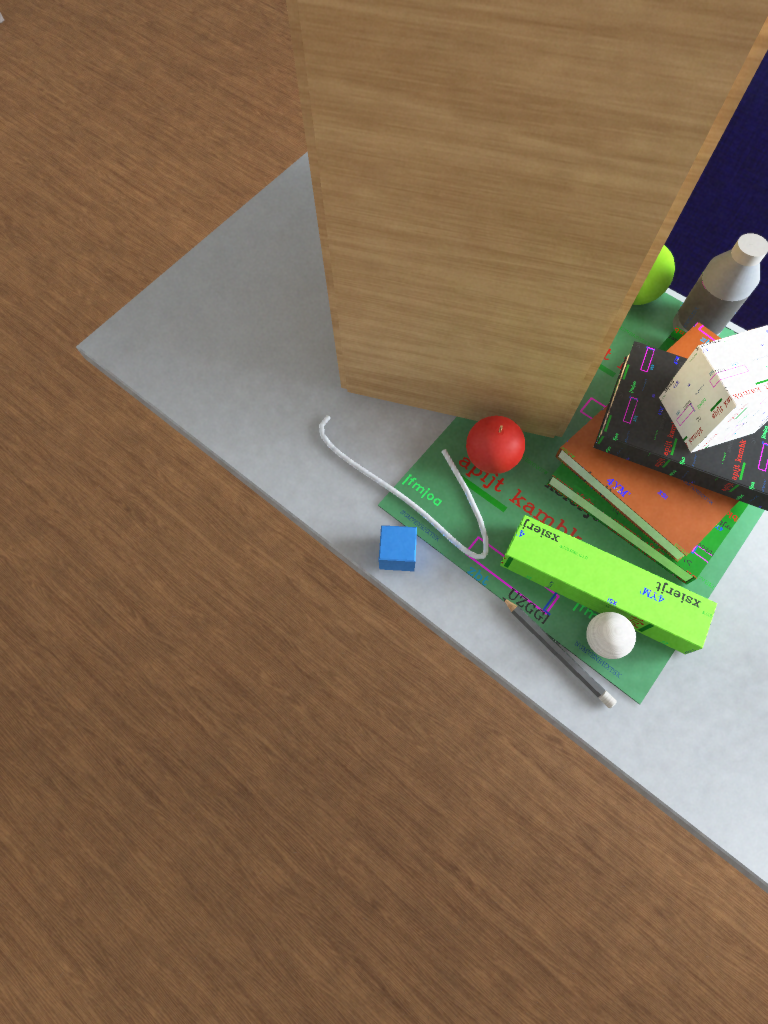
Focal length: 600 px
Of the two, point (709, 16) and the ball near (611, 635), the farther is the ball near (611, 635).
Looking at the bottle near (723, 286) and point (472, 929), the camera sits closer to the bottle near (723, 286).
The photo places the pencil near (561, 654) at a depth of 22.2 inches.
In this image, the depth of point (667, 260) is roughly 26.4 inches.
Comparing point (337, 421) and point (326, 576), the more distant object is point (326, 576).
Depth-wise, of point (747, 353) and point (562, 487), the nearer is point (747, 353).
